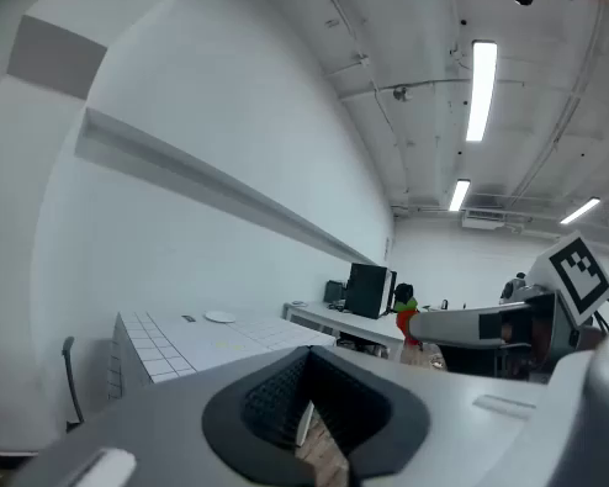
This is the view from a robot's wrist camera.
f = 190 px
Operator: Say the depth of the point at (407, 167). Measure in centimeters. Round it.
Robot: Roughly 303 centimeters from the viewpoint.
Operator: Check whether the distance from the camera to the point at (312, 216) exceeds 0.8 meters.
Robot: Yes
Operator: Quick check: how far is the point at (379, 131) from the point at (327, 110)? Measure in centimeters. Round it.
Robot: It's about 108 centimeters.
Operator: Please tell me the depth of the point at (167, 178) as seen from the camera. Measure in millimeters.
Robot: Its depth is about 762 millimeters.
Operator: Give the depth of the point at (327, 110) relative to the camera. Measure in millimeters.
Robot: The point at (327, 110) sits about 1608 millimeters away.
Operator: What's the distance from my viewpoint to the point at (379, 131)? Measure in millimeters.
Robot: 2281 millimeters from the camera.
